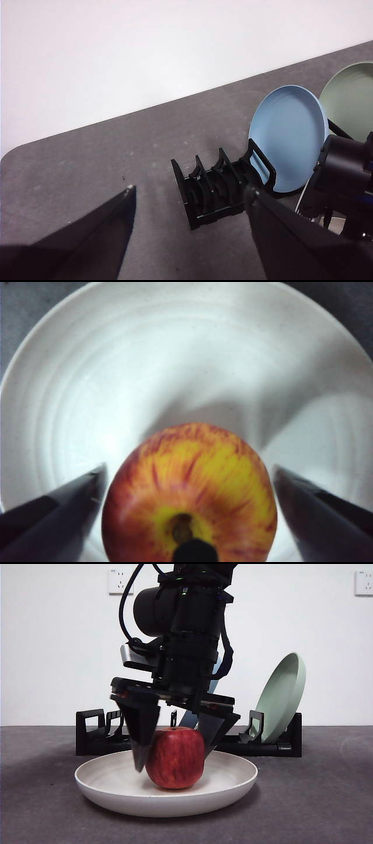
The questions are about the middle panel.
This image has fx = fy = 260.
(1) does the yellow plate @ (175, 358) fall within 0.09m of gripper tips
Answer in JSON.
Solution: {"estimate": true}
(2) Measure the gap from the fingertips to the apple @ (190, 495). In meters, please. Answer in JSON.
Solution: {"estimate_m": 0.05}
